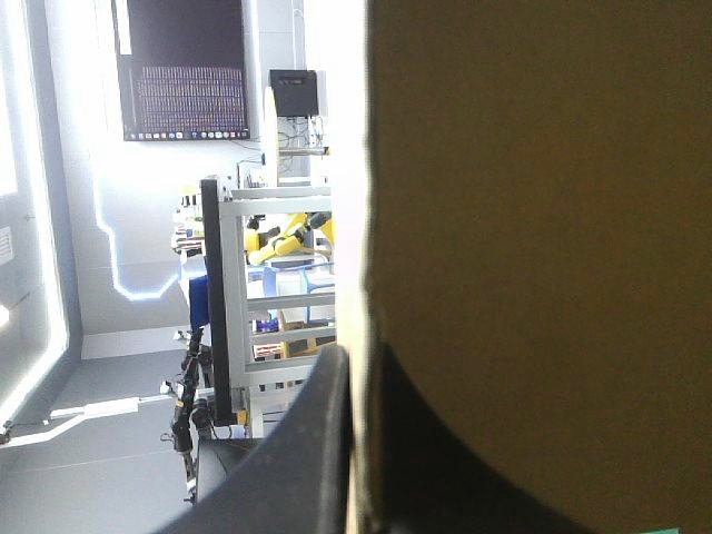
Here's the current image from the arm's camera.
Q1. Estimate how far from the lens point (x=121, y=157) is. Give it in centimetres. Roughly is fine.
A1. 495 centimetres

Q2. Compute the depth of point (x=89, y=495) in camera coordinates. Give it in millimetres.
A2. 3565 millimetres

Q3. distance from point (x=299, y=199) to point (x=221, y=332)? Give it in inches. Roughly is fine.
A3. 19 inches

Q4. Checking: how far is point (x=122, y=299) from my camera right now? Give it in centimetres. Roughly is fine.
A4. 518 centimetres

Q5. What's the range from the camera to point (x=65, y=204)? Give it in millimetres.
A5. 4882 millimetres

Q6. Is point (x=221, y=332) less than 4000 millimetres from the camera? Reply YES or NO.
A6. YES

